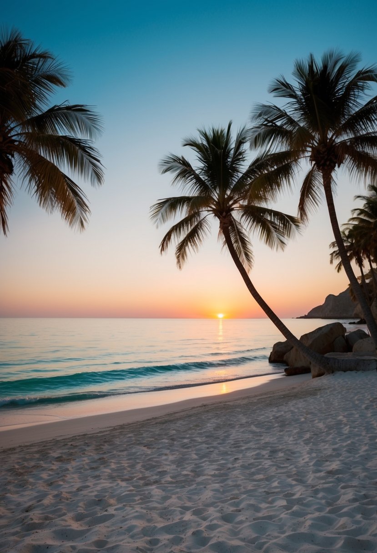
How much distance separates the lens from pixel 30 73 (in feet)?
27.8

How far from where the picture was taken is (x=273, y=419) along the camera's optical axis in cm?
724

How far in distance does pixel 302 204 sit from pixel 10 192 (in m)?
9.74

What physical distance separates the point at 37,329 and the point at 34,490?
6454 centimetres

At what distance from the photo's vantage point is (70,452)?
5.92 m

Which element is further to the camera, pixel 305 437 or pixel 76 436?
pixel 76 436

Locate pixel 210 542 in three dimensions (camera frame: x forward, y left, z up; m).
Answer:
(2.88, -0.18, -2.23)

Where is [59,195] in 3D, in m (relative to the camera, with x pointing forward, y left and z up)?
(8.85, 3.32, 2.08)

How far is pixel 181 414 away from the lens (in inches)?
348

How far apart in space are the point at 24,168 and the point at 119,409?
802 centimetres

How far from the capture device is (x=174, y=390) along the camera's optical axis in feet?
51.0

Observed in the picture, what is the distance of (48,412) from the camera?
11.7 m

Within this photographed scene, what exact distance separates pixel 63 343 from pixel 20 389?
22649 mm

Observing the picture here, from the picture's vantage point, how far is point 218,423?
734 cm

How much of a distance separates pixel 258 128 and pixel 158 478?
37.4ft

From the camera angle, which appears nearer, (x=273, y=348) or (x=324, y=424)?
(x=324, y=424)

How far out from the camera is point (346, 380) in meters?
10.8

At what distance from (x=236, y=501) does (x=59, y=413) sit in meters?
9.38

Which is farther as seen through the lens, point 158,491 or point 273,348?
point 273,348

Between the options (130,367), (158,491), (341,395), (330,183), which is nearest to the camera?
(158,491)

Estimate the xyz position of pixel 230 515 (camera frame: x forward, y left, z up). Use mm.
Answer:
(3338, -412, -2326)

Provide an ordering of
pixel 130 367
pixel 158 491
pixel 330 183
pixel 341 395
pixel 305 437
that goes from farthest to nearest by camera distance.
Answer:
pixel 130 367 → pixel 330 183 → pixel 341 395 → pixel 305 437 → pixel 158 491

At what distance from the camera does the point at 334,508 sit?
331 cm
